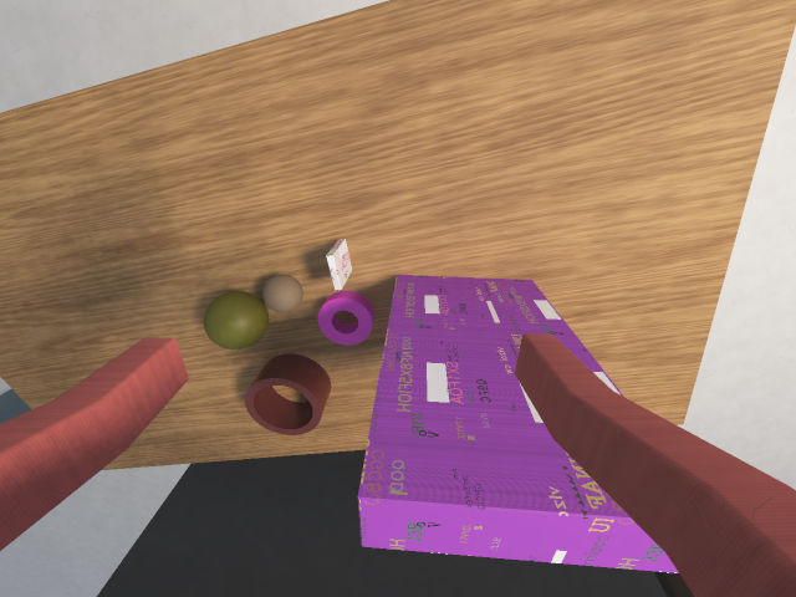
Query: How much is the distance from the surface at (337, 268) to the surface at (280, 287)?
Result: ~3.0 inches
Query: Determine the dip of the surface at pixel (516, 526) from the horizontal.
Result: ~0°
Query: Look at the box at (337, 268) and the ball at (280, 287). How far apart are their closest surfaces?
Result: ~2.0 inches
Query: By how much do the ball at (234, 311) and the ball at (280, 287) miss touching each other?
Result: ~0.3 inches
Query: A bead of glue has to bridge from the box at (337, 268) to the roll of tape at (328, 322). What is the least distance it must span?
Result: ~1.0 inches
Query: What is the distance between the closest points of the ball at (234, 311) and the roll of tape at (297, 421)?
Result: ~1.7 inches
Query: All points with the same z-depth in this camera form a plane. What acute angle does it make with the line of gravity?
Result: ~63°
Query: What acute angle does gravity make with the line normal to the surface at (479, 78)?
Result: ~0°
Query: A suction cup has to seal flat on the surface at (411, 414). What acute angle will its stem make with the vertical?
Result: ~90°
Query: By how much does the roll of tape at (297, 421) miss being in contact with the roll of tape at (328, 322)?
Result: ~2.3 inches
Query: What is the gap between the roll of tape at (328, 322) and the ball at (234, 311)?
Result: ~2.2 inches
